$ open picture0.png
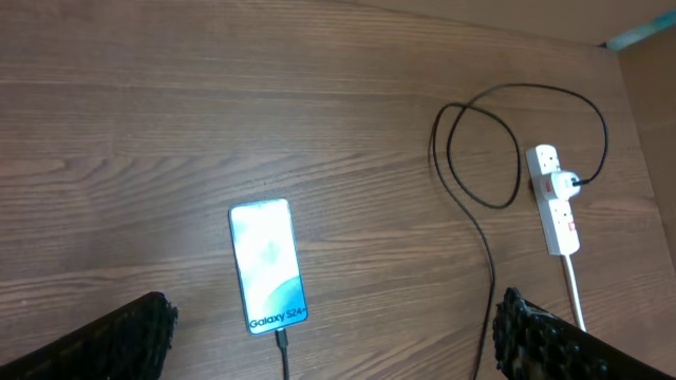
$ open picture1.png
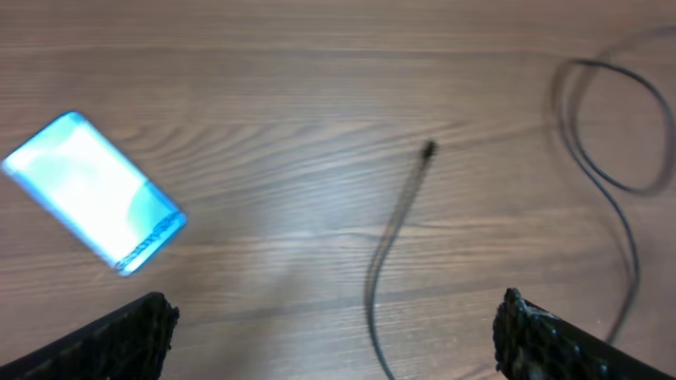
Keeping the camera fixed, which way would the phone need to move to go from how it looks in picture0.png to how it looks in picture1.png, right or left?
left
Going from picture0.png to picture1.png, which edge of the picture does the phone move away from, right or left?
right
